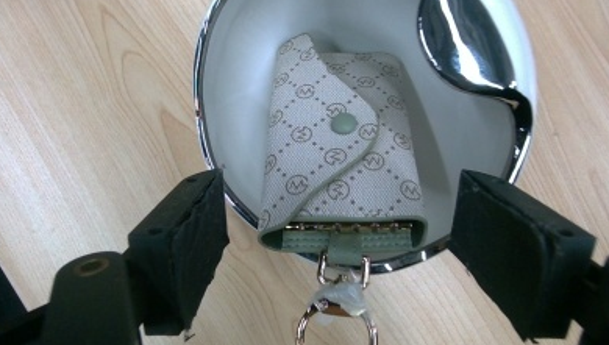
Measure how much further back pixel (562, 71) is relative to pixel (245, 163). Measure in metres.
The distance from the camera to pixel (562, 71) minus the distance to pixel (245, 163) comes out to 0.069 m.
How far is it from pixel (64, 17) over to pixel (249, 83) in metres?
The real-world distance between pixel (64, 17) and pixel (249, 83) is approximately 0.139 m.
Which of pixel (288, 16) and pixel (64, 17) is at the greater distance from the camera?
Depth comparison of pixel (288, 16) and pixel (64, 17): the farther is pixel (64, 17).
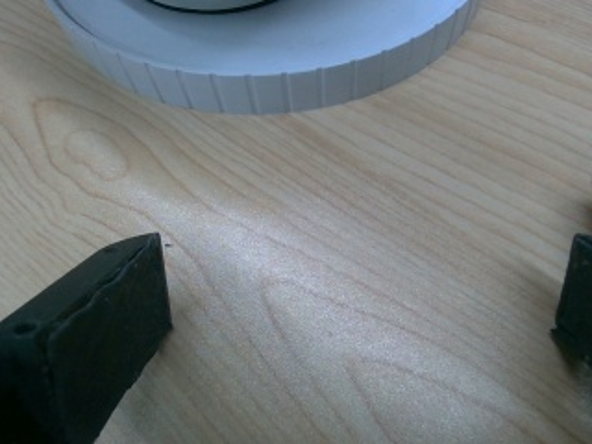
How far is it from pixel (43, 102) over to pixel (550, 330) in metres?
The real-world distance between pixel (43, 102) and pixel (550, 330) is approximately 0.161 m.
Which of pixel (156, 30) and pixel (550, 330) is at the greater distance from the camera?
Depth comparison of pixel (156, 30) and pixel (550, 330): the farther is pixel (156, 30).
